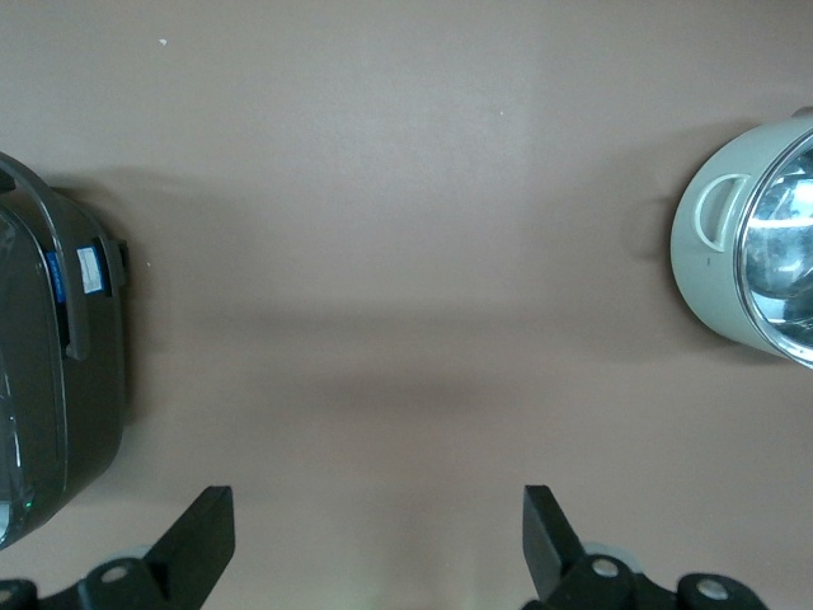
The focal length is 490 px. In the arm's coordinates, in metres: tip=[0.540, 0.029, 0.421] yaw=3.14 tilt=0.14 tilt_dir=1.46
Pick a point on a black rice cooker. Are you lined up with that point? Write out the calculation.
Black rice cooker: pixel (57, 369)
Going straight down, the gripper lands at: (406, 280)
Error right in the image ≈ -0.325 m
Error up in the image ≈ -0.054 m
Image right, in the arm's axes = (cos(yaw), sin(yaw)) = (cos(3.14), sin(3.14)) = (-1.000, 0.002)
Image up, in the arm's axes = (-sin(yaw), cos(yaw)) = (-0.002, -1.000)
Move = error right × image right + error up × image up = -0.325 × (-1.000, 0.002) + (-0.054) × (-0.002, -1.000) = (0.325, 0.053) m
Target = tip + move = (0.540, 0.029) + (0.325, 0.053) = (0.865, 0.082) m
Distance to move = √(0.325² + 0.053²) = 0.329 m
Lined up (within 0.02 m)? 0.329 ≥ 0.02, so no
